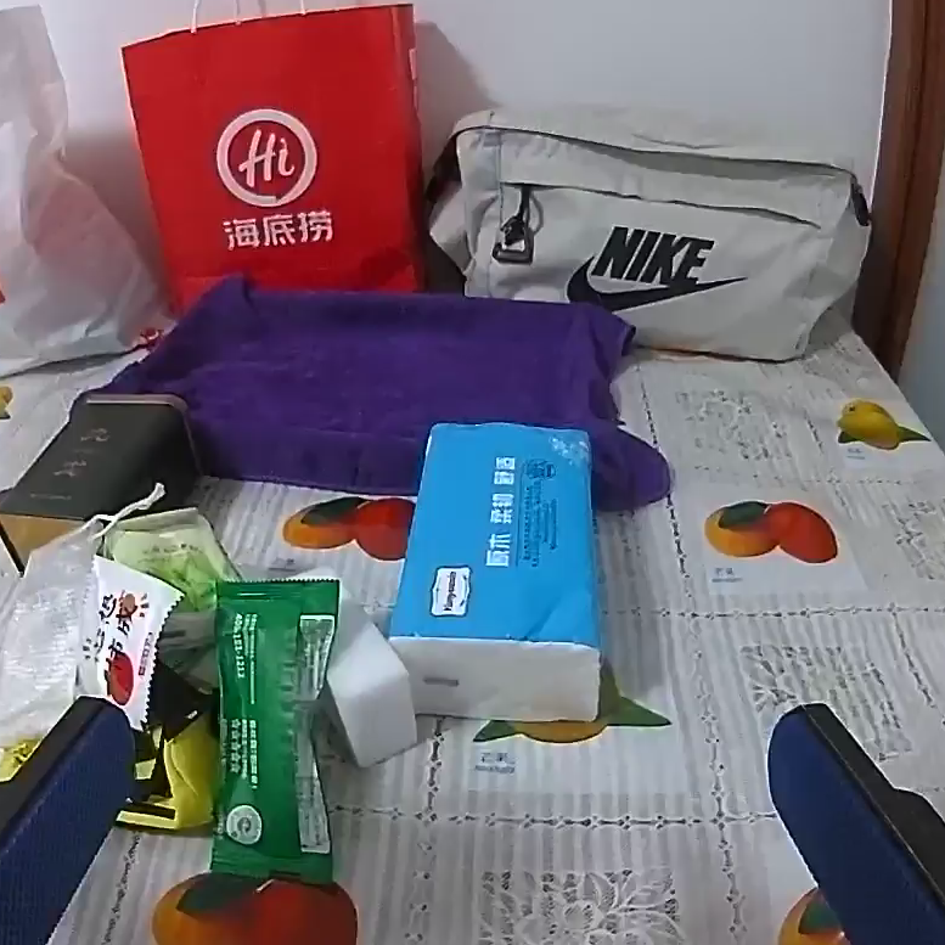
Q1. If one sentence says the grey Nike pouch is not left of centre and another says the grey Nike pouch is not right of centre, which sentence is wrong, the first or the second?
A1. The second

Q2. From the camera's view, is it untrue that the grey Nike pouch is not to the right of the green sachet at (x=277, y=626)?
A2. Yes

Q3. If the green sachet at (x=277, y=626) were pushed directly away from the centre of the photo, which way would it move in the image, left or right?
A3. Left

Q4. If the camera focused exactly on the grey Nike pouch, would the blue tissue pack be blurred because it lies behind the focus or in front of the focus?
A4. In front of the focus

Q5. Which one would leave less free room on a small plate if set down on it, the blue tissue pack or the grey Nike pouch?
A5. The grey Nike pouch

Q6. If the camera focused exactly on the blue tissue pack, would the grey Nike pouch be blurred because it lies behind the focus or in front of the focus?
A6. Behind the focus

